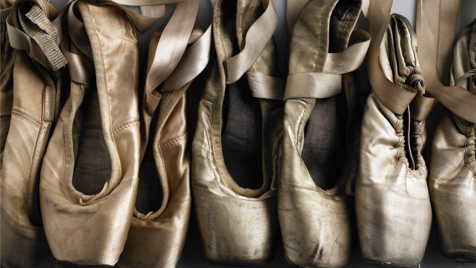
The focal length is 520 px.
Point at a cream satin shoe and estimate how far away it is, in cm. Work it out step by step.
Position in the image: (392, 151)
Opposite edges: (390, 1), (392, 264)
Size in the image = √((392 − 390)² + (264 − 1)²) = 263 px
Physical size ≈ 23.0 cm
Depth = focal length × physical size ÷ size in the image = 520 × 23.0 ÷ 263 = 45.5 cm
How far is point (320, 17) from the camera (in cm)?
46.9
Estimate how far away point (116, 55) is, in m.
0.485
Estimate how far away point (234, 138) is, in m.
0.500
